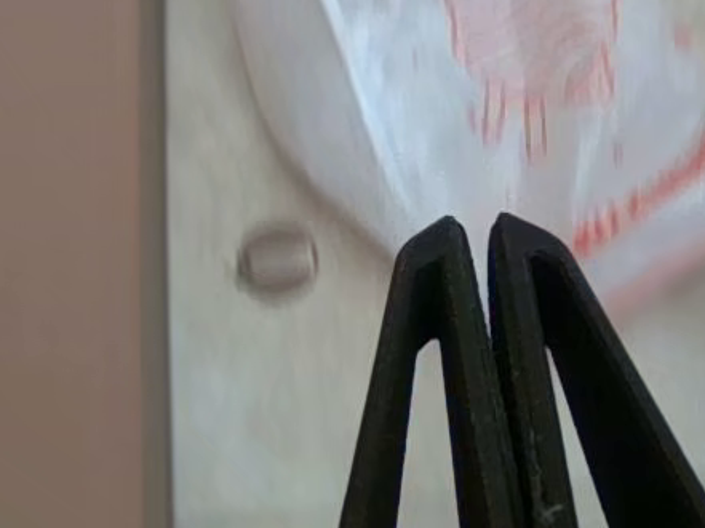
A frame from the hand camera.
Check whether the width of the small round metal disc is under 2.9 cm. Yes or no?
no
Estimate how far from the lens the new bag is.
about 71.7 cm
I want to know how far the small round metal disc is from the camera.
about 76.3 cm
